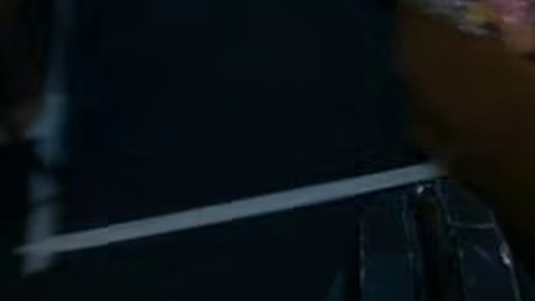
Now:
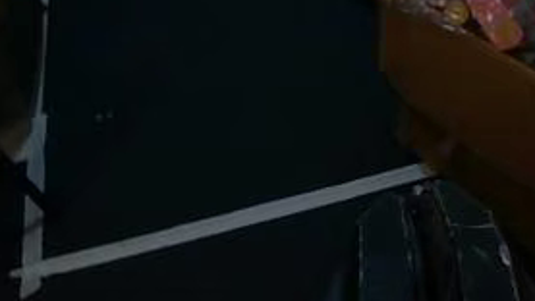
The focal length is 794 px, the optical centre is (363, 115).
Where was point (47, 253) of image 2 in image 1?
[56, 230]
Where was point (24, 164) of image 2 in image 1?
[32, 142]
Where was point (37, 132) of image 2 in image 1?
[52, 110]
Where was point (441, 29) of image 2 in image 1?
[460, 31]
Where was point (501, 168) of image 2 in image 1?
[511, 170]
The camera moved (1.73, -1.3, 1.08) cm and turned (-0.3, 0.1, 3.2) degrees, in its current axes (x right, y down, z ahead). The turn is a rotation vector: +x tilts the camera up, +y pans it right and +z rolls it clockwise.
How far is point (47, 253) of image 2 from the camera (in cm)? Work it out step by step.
In image 1: (56, 230)
Lens distortion: small
Corrected for the turn = (56, 230) rotated by (0.3, -0.1, -3.2) degrees = (61, 243)
Parallax in x = 61 - 47 = 14 px
Pixels from centre = 61 - 363 = -302 px
Depth = (focal length · move right - pixels from centre · move ahead) / parallax = (794 · 1.73 - (-302) · 1.08) / 14 = (1373.62 - (-326.16)) / 14 = 1699.78 / 14 = 121.4 cm
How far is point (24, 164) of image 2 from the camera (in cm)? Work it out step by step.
In image 1: (32, 142)
Lens distortion: small
Corrected for the turn = (32, 142) rotated by (0.3, -0.1, -3.2) degrees = (32, 156)
Parallax in x = 32 - 24 = 8 px, too small to triangulate
Estimated depth ≈ 137.1 cm
